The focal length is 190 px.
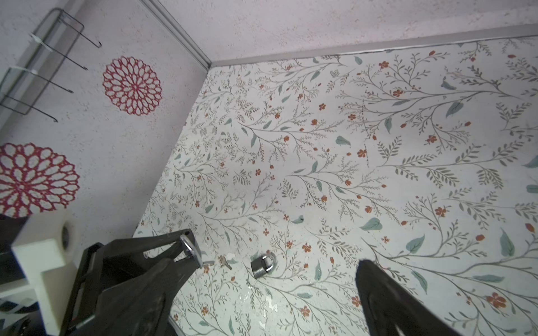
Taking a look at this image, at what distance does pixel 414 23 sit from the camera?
1.300 ft

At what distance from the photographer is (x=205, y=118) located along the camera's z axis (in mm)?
653

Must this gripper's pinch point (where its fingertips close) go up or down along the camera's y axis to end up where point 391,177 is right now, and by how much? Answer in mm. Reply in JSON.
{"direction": "up", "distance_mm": 28}

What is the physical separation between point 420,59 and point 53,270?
587 mm

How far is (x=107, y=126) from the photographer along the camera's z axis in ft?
1.926

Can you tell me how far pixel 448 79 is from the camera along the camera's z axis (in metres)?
0.337

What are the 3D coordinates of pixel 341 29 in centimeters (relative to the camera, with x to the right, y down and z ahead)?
(18.6, -31.2, 46.8)

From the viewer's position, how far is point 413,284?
0.898ft

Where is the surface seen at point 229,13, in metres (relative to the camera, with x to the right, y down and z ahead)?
(-0.111, -0.408, 0.545)

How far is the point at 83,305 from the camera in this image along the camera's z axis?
155mm

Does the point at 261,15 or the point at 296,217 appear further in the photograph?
the point at 261,15

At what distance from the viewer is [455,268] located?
259 millimetres

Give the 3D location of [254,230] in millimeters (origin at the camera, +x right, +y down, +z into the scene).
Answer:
(-30, 142, 425)

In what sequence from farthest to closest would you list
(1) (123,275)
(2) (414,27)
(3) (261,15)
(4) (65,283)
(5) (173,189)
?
(5) (173,189) > (3) (261,15) > (2) (414,27) > (1) (123,275) > (4) (65,283)

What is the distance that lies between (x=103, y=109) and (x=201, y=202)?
1.330 ft

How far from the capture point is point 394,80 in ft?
1.258

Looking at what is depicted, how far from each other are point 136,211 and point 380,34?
36.14 inches

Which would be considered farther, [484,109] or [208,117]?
[208,117]

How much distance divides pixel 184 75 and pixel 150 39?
14.6 cm

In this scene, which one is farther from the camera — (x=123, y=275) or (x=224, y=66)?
(x=224, y=66)

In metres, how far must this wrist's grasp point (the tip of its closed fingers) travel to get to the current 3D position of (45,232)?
0.153

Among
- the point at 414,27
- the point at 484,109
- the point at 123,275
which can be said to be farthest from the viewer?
the point at 414,27

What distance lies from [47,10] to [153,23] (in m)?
0.253

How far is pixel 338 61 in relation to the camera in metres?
0.467

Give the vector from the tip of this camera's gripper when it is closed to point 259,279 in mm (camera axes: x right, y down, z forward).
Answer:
(-15, 171, 290)

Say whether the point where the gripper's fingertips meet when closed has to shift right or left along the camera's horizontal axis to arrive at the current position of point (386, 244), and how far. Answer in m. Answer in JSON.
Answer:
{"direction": "right", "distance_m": 0.193}

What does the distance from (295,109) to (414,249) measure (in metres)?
0.352
